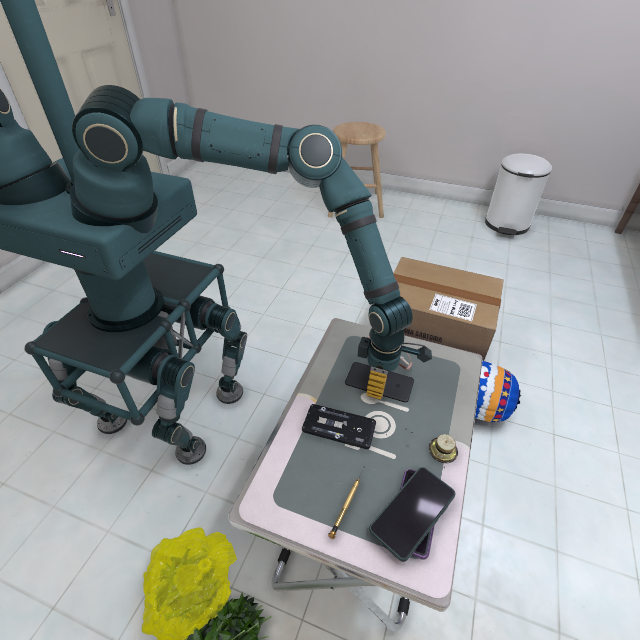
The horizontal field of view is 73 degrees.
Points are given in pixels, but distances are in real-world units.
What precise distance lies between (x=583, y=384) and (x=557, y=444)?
12.93 inches

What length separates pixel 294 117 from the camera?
2.781m

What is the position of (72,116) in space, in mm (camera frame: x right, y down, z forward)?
(-498, -409, 869)

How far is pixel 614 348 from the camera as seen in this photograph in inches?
70.10

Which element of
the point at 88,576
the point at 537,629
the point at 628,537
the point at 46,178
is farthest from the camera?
the point at 628,537

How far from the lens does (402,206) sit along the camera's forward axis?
8.777ft

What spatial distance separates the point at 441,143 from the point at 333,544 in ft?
7.949

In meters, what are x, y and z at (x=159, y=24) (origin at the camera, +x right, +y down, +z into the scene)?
(-0.947, -1.744, 2.548)

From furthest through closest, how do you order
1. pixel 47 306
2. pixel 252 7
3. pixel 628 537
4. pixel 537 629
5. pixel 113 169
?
pixel 252 7, pixel 47 306, pixel 628 537, pixel 537 629, pixel 113 169

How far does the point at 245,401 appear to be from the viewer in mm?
1571

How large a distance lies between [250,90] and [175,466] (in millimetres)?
2389

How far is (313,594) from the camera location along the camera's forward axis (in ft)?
3.670

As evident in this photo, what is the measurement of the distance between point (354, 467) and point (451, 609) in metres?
0.579

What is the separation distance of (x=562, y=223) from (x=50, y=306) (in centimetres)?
275.3

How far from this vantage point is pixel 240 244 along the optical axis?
7.696ft

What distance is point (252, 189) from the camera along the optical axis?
2.836 meters

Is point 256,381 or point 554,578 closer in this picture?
point 554,578

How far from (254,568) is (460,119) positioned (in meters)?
2.418

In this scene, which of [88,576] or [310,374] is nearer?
[310,374]

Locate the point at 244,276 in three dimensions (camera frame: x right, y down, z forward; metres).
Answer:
(-0.373, -0.215, 2.132)

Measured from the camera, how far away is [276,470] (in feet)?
2.744

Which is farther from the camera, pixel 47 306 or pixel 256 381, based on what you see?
pixel 47 306

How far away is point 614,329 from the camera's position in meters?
1.865
